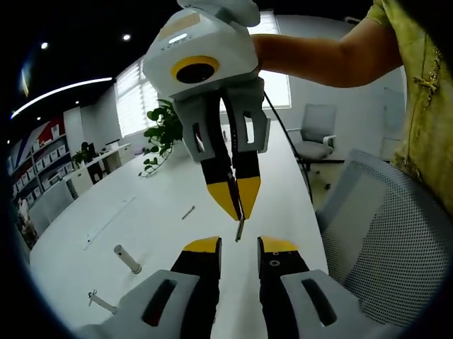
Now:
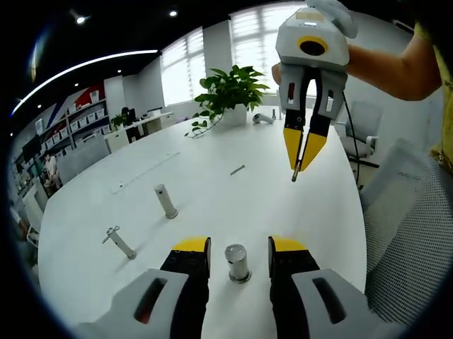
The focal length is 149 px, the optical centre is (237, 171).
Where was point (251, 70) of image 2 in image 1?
hidden
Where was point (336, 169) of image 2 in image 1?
[290, 191]
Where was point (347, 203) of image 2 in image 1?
[303, 229]
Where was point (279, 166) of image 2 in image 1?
hidden
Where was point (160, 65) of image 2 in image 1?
[115, 93]
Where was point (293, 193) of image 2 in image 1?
[244, 231]
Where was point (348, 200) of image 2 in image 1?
[304, 226]
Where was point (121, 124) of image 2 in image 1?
[82, 161]
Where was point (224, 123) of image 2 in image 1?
[175, 156]
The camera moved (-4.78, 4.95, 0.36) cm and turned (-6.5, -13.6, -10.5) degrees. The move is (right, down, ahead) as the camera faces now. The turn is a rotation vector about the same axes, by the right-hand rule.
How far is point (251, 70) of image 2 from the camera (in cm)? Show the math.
In image 1: hidden, so can't triangulate
Depth ≈ 63.9 cm
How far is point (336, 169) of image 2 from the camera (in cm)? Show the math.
In image 1: (290, 191)
Lens distortion: too large to triangulate
Depth ≈ 32.9 cm
